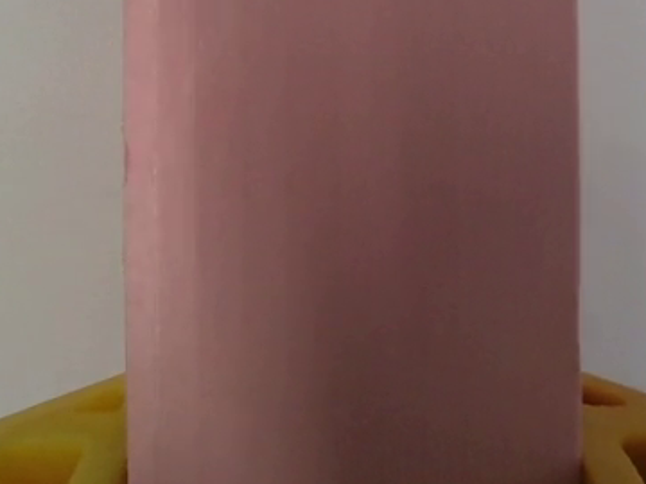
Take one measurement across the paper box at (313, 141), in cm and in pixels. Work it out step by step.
Real size: about 4.0 cm
Opposite edges: (124, 142), (578, 140)
Apparent size = sqrt((578 - 124)^2 + (142 - 140)^2) = 454 px
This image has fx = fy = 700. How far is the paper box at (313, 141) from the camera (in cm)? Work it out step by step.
Distance = focal length * real size / apparent size = 700 * 4.0 / 454 = 6.2 cm
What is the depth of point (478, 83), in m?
0.06
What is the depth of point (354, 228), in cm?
6.0
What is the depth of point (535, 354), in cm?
6.3
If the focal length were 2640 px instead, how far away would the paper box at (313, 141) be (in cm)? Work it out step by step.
Distance = focal length * real size / apparent size = 2640 * 4.0 / 454 = 23.3 cm
